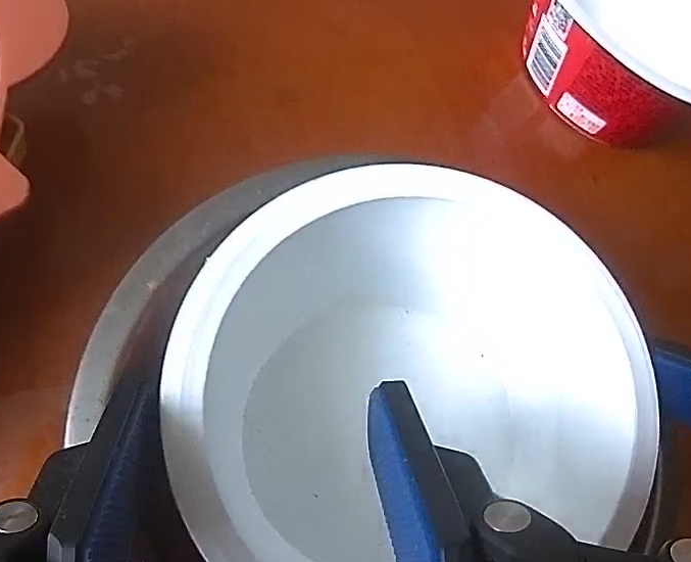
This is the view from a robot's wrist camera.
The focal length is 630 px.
- Tell which is farther away: the spot at <61, 543> or the spot at <331, 528>.
= spot at <331, 528>
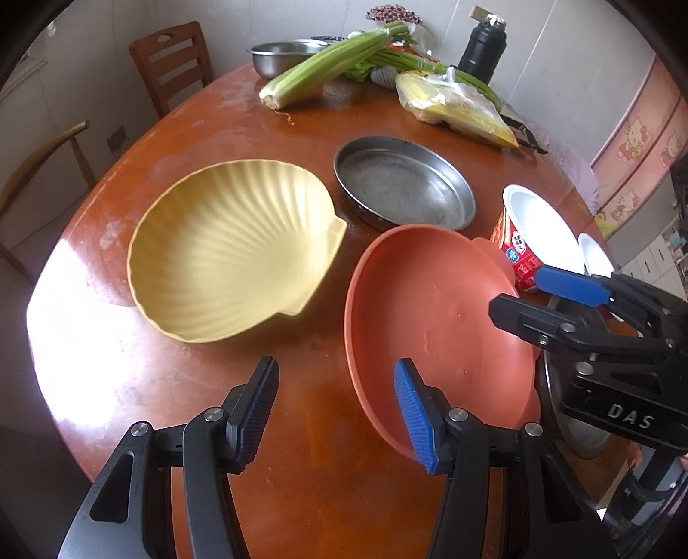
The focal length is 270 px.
- Tell which is farther away: the spot at <257, 224> or the spot at <436, 380>.
= spot at <257, 224>
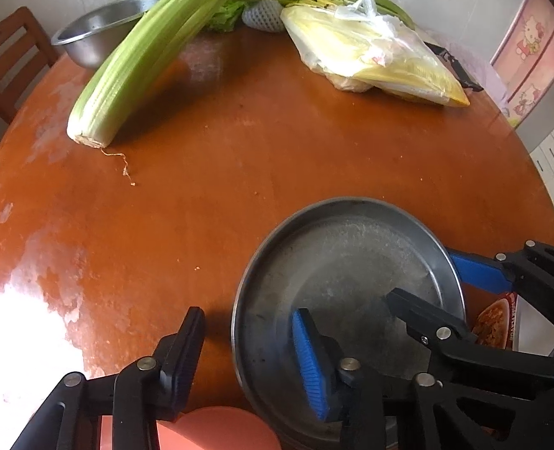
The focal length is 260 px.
- Tell which is farther away: the spot at <56, 208> or the spot at <51, 338>.
= spot at <56, 208>
